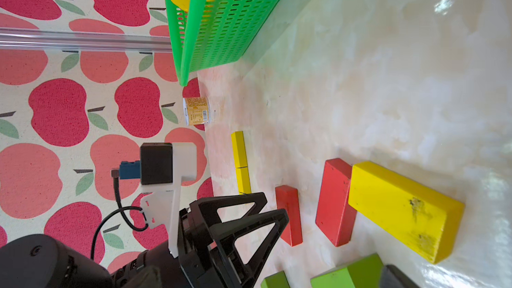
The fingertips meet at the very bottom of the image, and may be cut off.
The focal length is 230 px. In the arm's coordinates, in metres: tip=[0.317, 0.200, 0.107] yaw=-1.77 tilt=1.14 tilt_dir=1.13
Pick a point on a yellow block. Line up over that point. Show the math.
Yellow block: at (404, 210)
Going straight down, the gripper lands at: (404, 229)
Gap right in the picture: about -0.001 m
Gap up in the picture: about 0.011 m
Picture right, in the arm's axes = (cos(yaw), sin(yaw)) = (cos(-1.77), sin(-1.77)) = (-0.198, -0.980)
Picture up, in the arm's axes = (-sin(yaw), cos(yaw)) = (0.980, -0.198)
Move = gap right * picture right + gap up * picture up = -0.001 * (-0.198, -0.980) + 0.011 * (0.980, -0.198) = (0.011, -0.001) m
Goal = tip + move = (0.317, 0.200) + (0.011, -0.001) = (0.328, 0.199) m
Distance to move = sqrt(0.011^2 + (-0.001)^2) = 0.011 m
Lined up already (within 0.02 m)? 0.011 < 0.02, so yes
